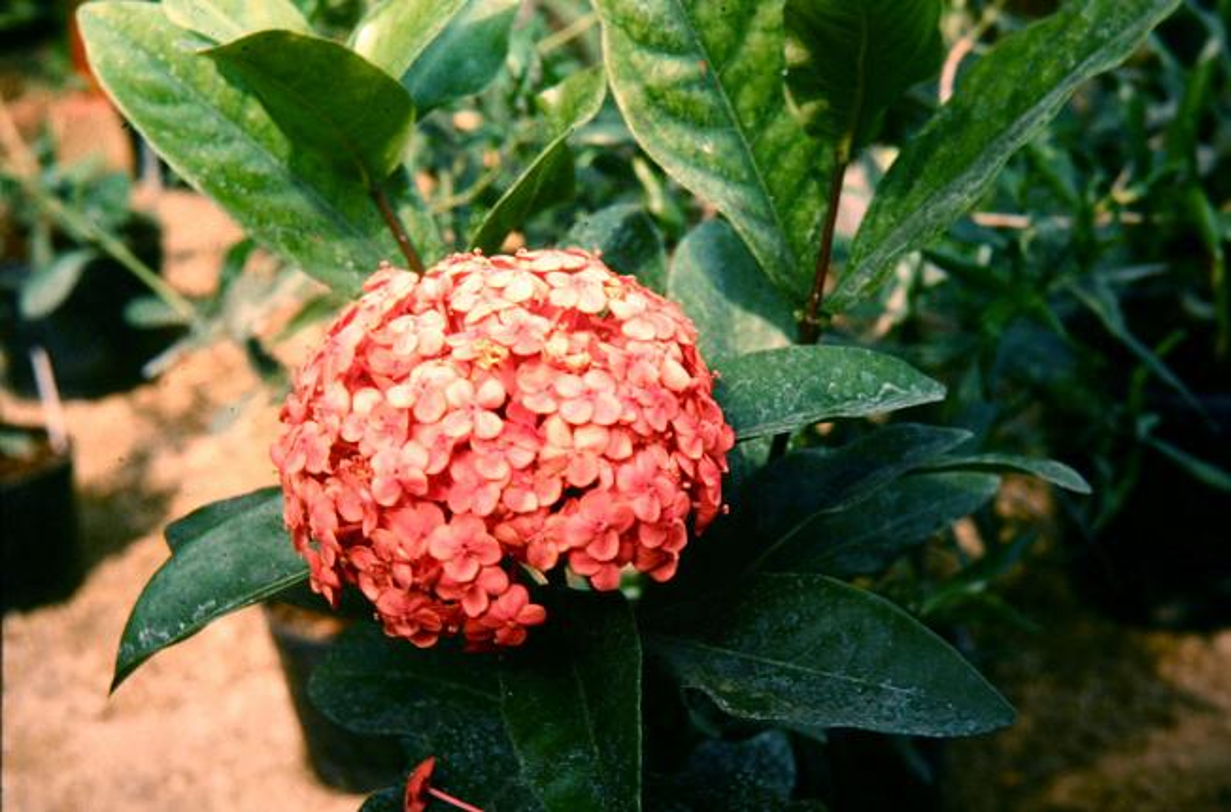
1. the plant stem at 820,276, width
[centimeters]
0.5 cm
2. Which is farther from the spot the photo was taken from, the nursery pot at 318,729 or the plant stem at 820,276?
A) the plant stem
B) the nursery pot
B) the nursery pot
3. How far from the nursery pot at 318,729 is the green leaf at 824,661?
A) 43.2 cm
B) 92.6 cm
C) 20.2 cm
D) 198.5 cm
A) 43.2 cm
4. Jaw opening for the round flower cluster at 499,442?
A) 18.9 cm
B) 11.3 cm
B) 11.3 cm
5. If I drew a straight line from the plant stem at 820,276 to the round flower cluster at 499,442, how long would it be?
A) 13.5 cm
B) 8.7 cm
A) 13.5 cm
